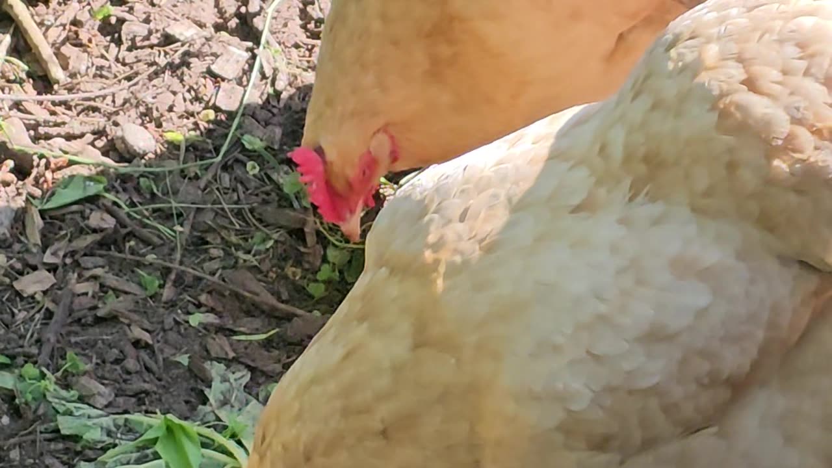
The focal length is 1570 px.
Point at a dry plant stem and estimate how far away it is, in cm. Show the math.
Location: (249, 296)
Edge pixels: (97, 251), (311, 314)
Apparent size = √((311 − 97)² + (314 − 251)²) = 223 px
Physical size ≈ 15.1 cm
Distance = focal length × physical size / apparent size = 1570 × 15.1 / 223 = 106.3 cm
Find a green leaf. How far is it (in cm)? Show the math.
Location: (74, 191)
Edge pixels: (40, 206), (106, 179)
Apparent size = √((106 − 40)² + (206 − 179)²) = 71 px
Physical size ≈ 5.0 cm
Distance = focal length × physical size / apparent size = 1570 × 5.0 / 71 = 110.6 cm
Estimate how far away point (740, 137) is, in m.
0.688
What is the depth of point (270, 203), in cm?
112.7
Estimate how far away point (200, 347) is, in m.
1.045
